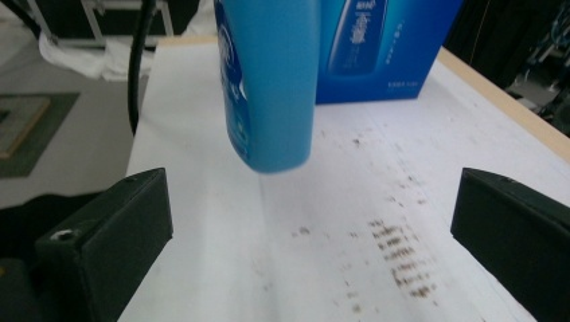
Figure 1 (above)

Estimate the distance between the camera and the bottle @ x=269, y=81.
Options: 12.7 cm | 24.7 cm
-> 12.7 cm
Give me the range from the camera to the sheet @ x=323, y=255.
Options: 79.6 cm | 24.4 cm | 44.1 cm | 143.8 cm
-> 24.4 cm
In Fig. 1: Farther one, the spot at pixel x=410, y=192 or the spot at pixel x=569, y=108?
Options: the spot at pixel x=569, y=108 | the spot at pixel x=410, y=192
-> the spot at pixel x=569, y=108
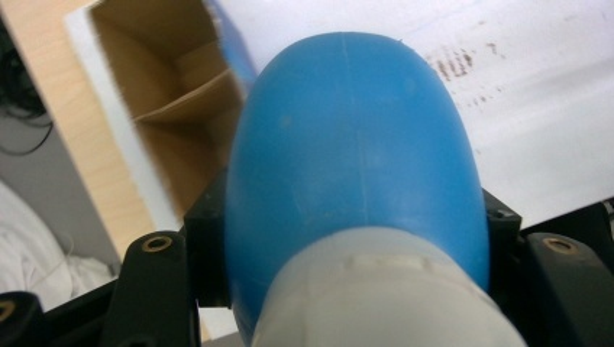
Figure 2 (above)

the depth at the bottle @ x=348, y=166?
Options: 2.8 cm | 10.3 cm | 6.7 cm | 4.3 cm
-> 6.7 cm
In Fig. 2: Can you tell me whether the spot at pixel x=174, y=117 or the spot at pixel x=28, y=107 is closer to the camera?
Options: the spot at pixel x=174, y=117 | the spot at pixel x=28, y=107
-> the spot at pixel x=174, y=117
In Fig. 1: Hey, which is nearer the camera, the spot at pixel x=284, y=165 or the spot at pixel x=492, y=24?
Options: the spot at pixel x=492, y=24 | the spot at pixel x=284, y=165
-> the spot at pixel x=284, y=165
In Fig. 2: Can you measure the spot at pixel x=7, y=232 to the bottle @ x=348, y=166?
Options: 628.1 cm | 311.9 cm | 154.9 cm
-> 154.9 cm
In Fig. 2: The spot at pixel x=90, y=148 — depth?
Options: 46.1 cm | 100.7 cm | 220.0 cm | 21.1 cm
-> 46.1 cm
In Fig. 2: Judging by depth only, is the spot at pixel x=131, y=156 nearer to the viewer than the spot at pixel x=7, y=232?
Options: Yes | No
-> Yes
